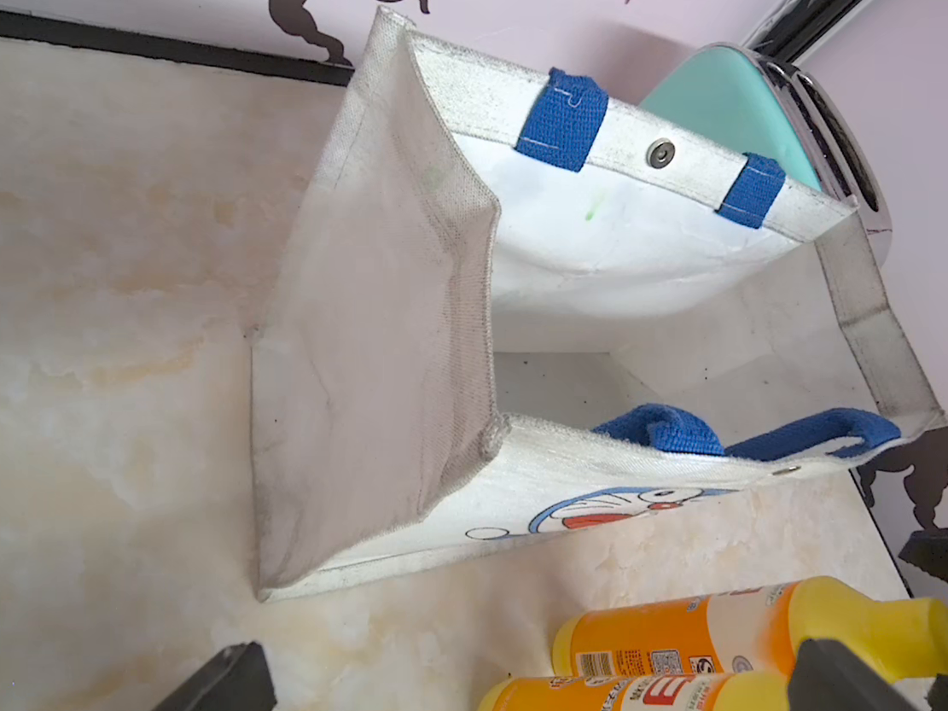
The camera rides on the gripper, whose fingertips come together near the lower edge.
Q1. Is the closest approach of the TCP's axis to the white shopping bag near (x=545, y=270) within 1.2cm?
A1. nope

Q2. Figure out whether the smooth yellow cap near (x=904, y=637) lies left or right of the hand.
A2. right

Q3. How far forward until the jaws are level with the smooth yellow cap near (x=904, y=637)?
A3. 4.0in

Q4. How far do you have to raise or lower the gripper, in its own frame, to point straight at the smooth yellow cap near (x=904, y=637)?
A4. 4.6in down

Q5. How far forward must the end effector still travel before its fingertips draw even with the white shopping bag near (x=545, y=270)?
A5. 10.1in

